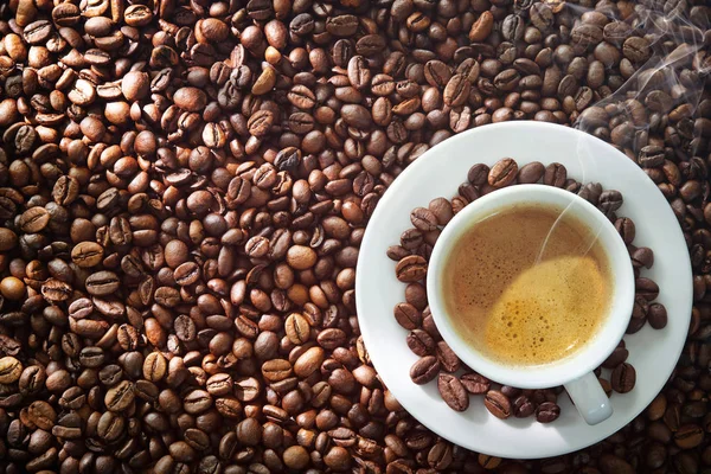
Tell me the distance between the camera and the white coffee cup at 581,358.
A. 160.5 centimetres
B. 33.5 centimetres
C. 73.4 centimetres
B

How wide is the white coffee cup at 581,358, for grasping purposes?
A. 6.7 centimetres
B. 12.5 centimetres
A

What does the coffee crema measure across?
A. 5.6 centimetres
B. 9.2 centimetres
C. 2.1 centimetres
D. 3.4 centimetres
A

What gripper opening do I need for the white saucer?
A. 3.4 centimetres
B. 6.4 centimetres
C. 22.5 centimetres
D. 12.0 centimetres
D

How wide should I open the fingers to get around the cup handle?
1.1 centimetres

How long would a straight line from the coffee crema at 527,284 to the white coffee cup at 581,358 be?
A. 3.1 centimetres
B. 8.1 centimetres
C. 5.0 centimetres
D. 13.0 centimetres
A

